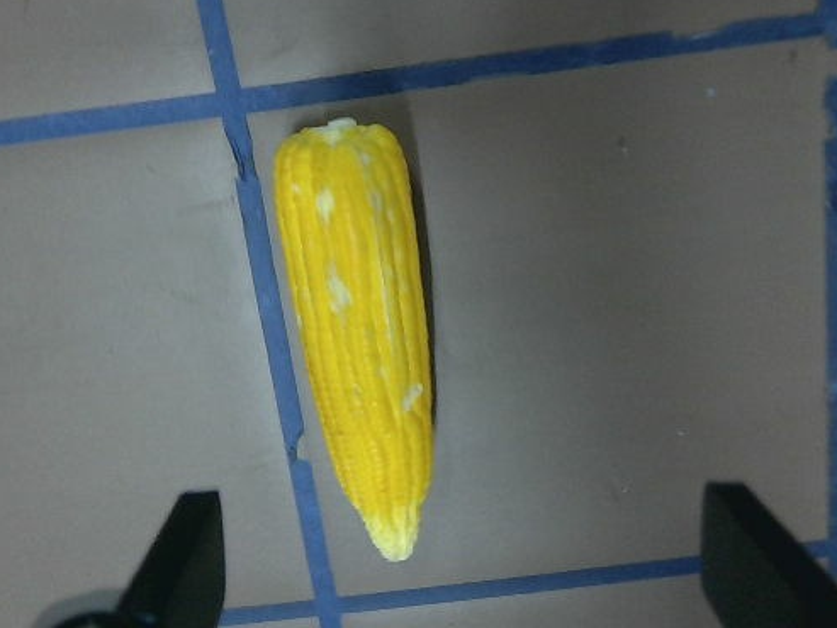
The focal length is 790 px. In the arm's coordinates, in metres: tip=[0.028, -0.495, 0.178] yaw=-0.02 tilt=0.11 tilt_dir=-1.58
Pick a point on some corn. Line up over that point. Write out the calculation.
Corn: pixel (347, 224)
Going straight down, the gripper lands at: (426, 268)
Error right in the picture ≈ -0.030 m
Error up in the picture ≈ 0.030 m
Picture right, in the arm's axes = (cos(yaw), sin(yaw)) = (cos(-0.02), sin(-0.02)) = (1.000, -0.020)
Picture up, in the arm's axes = (-sin(yaw), cos(yaw)) = (0.020, 1.000)
Move = error right × picture right + error up × picture up = -0.030 × (1.000, -0.020) + 0.030 × (0.020, 1.000) = (-0.029, 0.031) m
New position = tip + move = (0.028, -0.495) + (-0.029, 0.031) = (-0.001, -0.464) m
Distance to move = √((-0.029)² + 0.031²) = 0.042 m
Lined up to begin with (within 0.02 m)? 0.042 ≥ 0.02, so no
